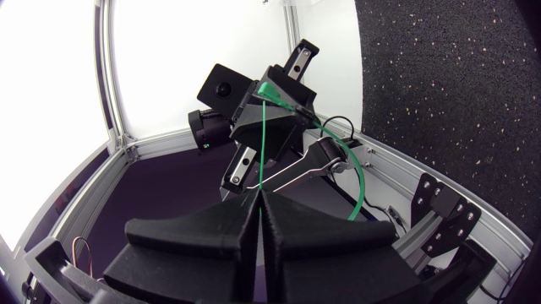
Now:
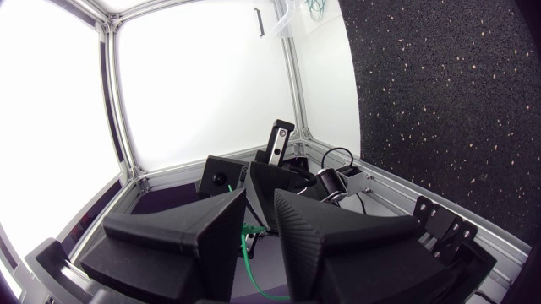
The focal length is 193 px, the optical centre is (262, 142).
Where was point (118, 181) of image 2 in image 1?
[106, 149]
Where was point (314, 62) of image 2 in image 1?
[317, 33]
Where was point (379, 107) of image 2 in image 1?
[384, 79]
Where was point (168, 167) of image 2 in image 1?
[158, 134]
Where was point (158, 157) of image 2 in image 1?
[148, 124]
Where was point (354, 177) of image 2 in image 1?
[354, 150]
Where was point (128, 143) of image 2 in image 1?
[118, 110]
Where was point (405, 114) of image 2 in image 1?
[412, 88]
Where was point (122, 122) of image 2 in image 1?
[112, 87]
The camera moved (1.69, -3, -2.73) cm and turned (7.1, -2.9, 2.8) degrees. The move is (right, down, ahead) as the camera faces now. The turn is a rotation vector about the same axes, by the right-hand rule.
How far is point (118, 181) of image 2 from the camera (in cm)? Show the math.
In image 1: (106, 149)
Lens distortion: too large to triangulate
Depth ≈ 58.0 cm
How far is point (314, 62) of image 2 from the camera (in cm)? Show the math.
In image 1: (317, 33)
Lens distortion: too large to triangulate
Depth ≈ 61.9 cm
